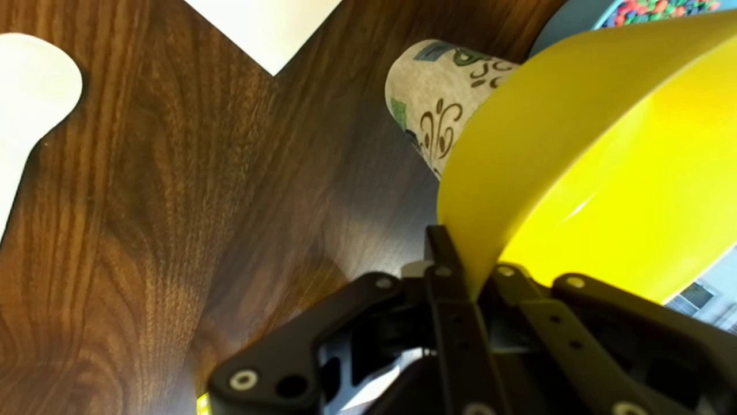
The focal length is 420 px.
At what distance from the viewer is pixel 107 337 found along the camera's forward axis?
1.001ft

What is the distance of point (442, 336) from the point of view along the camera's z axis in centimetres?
9.1

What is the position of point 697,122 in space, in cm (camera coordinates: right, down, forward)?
(14.9, -4.0, 19.4)

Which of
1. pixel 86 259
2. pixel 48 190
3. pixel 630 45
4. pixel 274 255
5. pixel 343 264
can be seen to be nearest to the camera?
pixel 630 45

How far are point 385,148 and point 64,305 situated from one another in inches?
9.45

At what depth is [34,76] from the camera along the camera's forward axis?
0.642 ft

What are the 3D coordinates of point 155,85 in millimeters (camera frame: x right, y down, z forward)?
(-115, -66, 225)

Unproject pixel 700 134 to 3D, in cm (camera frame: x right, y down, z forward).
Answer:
(15.3, -3.5, 19.6)

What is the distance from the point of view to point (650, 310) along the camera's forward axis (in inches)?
4.22

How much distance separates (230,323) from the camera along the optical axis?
0.35 metres

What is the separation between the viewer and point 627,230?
231 mm

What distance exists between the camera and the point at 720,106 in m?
0.18

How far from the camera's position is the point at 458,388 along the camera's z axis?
0.07 meters

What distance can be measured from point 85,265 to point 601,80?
0.967 feet

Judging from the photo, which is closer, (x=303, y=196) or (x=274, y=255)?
(x=303, y=196)

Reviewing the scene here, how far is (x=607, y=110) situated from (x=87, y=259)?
11.44 inches

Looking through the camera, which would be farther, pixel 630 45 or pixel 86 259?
pixel 86 259

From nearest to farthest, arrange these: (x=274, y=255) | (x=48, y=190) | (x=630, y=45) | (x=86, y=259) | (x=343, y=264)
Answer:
1. (x=630, y=45)
2. (x=48, y=190)
3. (x=86, y=259)
4. (x=274, y=255)
5. (x=343, y=264)

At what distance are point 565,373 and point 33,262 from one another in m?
0.29

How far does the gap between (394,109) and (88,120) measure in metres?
0.17

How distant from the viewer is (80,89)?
0.673ft
